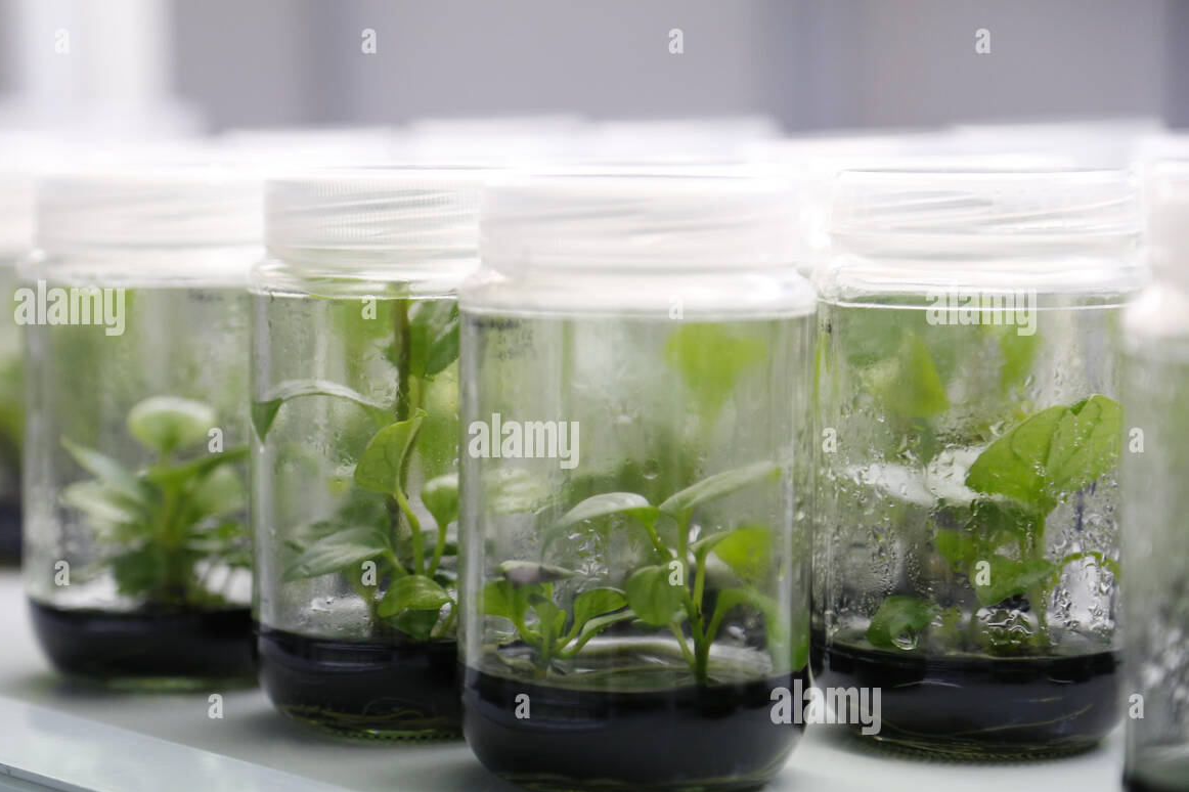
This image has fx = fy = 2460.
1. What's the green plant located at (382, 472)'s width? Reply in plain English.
About 0.04 metres.
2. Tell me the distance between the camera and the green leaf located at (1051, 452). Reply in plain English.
Maybe 0.50 metres.
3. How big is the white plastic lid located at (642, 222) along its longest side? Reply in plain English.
I'd say 0.06 metres.
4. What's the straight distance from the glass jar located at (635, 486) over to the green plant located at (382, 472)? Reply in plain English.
~0.07 metres
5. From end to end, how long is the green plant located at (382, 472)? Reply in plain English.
My estimate is 0.07 metres.
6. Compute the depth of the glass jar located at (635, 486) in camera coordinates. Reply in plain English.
I'd say 0.48 metres.
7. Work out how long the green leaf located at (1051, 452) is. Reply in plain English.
It's 0.03 metres long.
